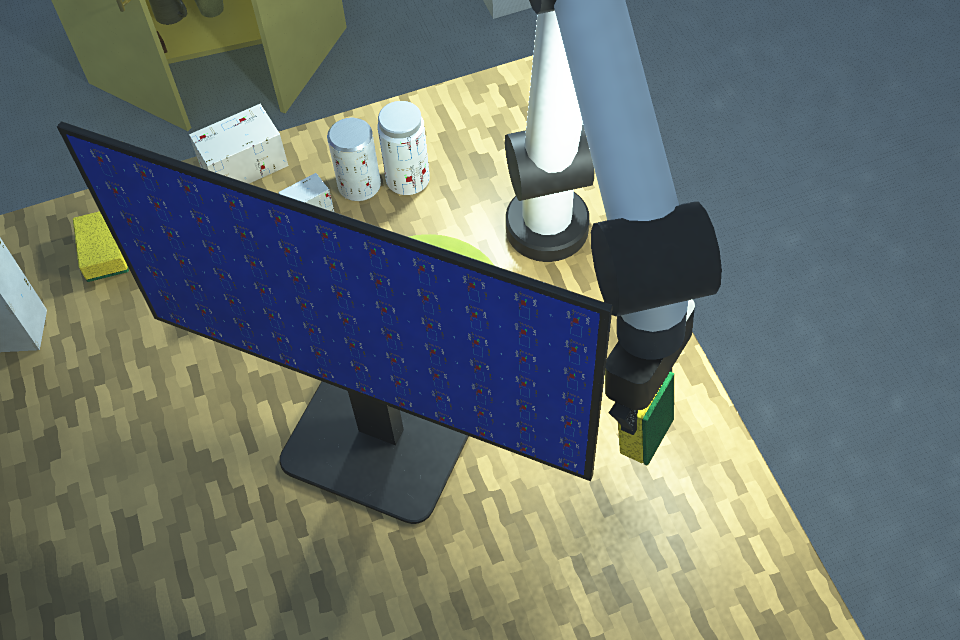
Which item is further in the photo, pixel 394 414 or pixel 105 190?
pixel 394 414

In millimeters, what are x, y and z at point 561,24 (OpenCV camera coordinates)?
(82, -298, 1173)

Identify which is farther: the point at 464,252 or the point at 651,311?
the point at 464,252

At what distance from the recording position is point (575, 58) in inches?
45.47

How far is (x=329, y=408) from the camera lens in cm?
157.0

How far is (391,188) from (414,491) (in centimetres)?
50.1

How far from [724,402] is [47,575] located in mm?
907

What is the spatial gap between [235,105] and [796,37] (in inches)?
56.95

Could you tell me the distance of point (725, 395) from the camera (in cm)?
157.2

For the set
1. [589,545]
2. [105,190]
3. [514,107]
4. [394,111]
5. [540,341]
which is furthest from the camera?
[514,107]

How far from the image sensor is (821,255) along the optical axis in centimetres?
263.0

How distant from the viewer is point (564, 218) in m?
1.660

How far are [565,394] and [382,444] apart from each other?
409mm

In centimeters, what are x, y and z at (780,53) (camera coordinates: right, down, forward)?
(76.7, -68.0, 296.5)

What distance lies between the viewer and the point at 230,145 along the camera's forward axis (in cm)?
173.9

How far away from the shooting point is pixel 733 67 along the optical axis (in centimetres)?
294.5

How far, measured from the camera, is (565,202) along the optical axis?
1.629 metres
